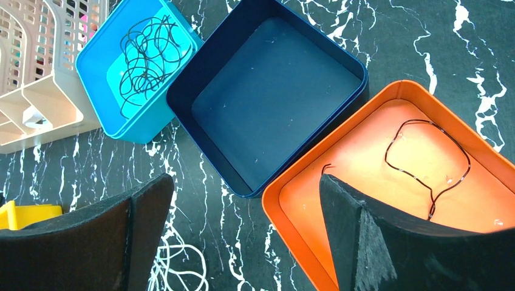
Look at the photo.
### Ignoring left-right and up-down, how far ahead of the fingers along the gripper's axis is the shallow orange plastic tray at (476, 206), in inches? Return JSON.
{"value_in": 1.1}

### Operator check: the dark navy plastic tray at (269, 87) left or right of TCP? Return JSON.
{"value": "right"}

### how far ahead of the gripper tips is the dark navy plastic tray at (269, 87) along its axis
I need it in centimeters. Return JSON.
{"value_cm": 19.8}

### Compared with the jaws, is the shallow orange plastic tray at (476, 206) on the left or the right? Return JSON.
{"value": "right"}

